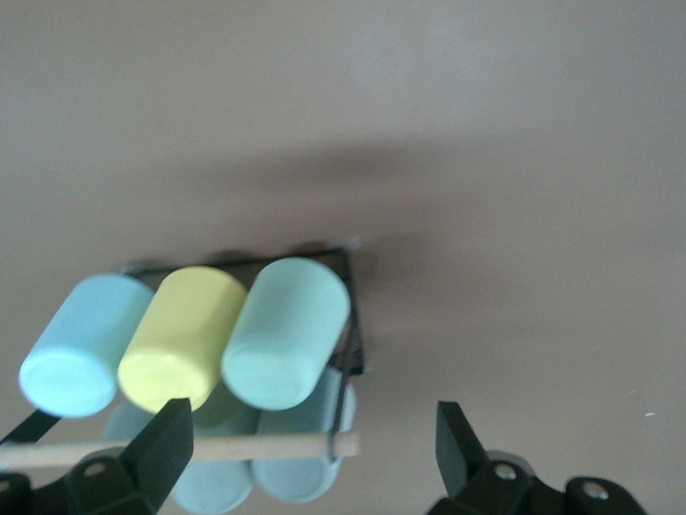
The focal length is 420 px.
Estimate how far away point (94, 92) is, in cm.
35.1
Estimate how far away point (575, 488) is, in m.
0.097
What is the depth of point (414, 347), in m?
0.413
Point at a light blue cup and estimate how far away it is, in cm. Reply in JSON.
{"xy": [68, 372], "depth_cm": 25.9}
